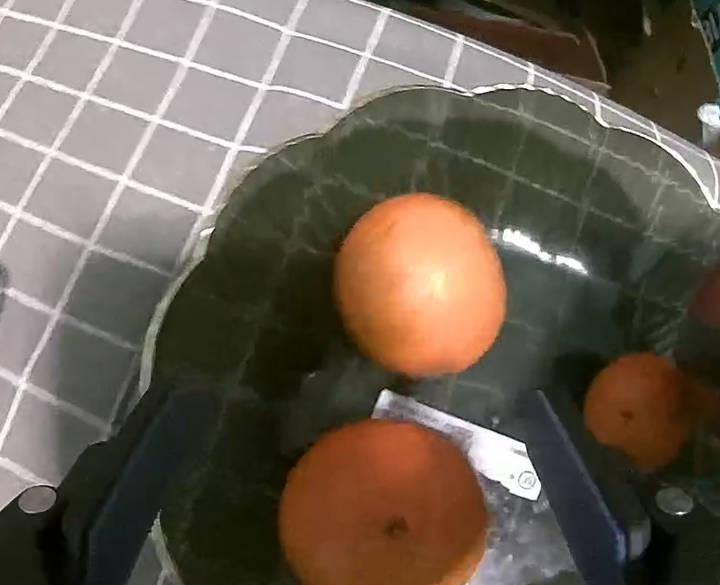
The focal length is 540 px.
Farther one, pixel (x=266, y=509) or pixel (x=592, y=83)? Pixel (x=592, y=83)
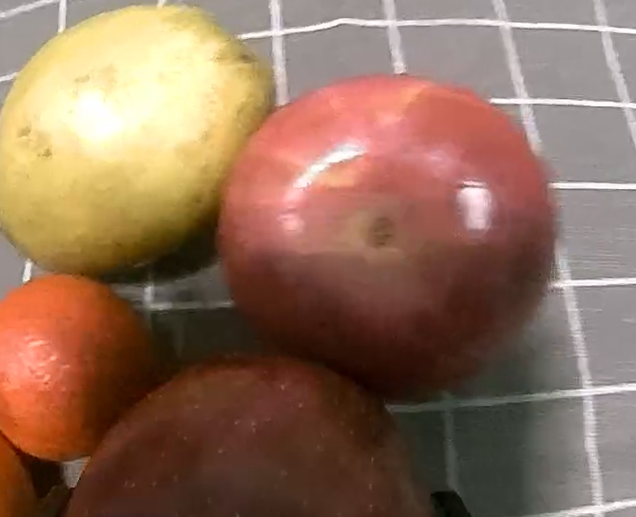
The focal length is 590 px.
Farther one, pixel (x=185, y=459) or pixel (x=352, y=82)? Pixel (x=352, y=82)
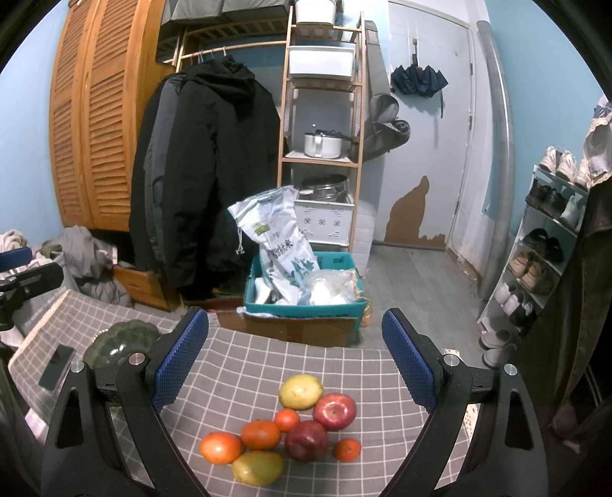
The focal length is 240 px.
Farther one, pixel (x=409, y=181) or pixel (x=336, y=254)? Pixel (x=409, y=181)
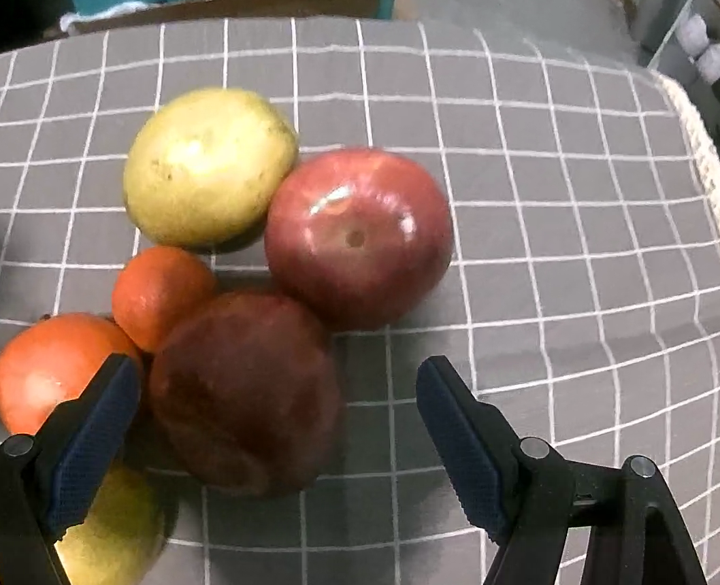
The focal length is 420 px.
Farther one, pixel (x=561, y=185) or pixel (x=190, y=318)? Pixel (x=561, y=185)
